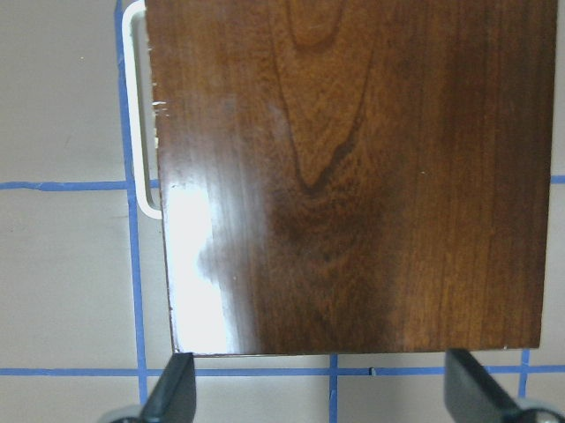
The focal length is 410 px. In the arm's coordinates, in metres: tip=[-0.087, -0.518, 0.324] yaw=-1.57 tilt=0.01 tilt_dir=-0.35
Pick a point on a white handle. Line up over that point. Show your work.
White handle: pixel (144, 198)
Where the gripper would land: (303, 279)
Error right in the image ≈ -0.125 m
Error up in the image ≈ 0.054 m
Image right, in the arm's axes = (cos(yaw), sin(yaw)) = (cos(-1.57), sin(-1.57)) = (0.001, -1.000)
Image up, in the arm's axes = (-sin(yaw), cos(yaw)) = (1.000, 0.001)
Move = error right · image right + error up · image up = -0.125 · (0.001, -1.000) + 0.054 · (1.000, 0.001) = (0.054, 0.125) m
New position = tip + move = (-0.087, -0.518) + (0.054, 0.125) = (-0.033, -0.393) m
Distance to move = √(0.054² + 0.125²) = 0.136 m
Lined up before moving (within 0.02 m)? 0.136 ≥ 0.02, so no
